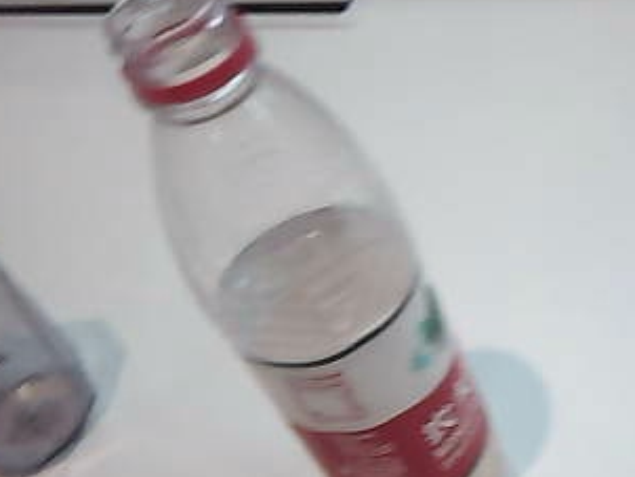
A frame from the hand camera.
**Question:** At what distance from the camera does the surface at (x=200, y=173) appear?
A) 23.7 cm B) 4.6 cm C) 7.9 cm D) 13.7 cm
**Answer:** A)

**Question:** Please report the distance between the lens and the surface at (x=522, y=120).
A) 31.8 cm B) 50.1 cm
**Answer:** B)

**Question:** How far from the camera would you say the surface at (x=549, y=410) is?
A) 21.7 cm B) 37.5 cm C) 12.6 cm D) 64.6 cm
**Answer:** B)

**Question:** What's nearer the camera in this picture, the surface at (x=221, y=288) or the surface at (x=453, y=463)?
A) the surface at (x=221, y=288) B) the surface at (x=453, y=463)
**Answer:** A)

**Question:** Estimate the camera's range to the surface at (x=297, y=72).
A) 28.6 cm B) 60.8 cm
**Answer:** B)

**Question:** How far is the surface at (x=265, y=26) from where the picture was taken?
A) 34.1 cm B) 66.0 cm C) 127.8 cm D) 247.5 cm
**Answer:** B)

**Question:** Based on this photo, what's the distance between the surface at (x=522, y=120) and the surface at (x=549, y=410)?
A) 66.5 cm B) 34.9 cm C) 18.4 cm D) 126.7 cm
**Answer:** C)

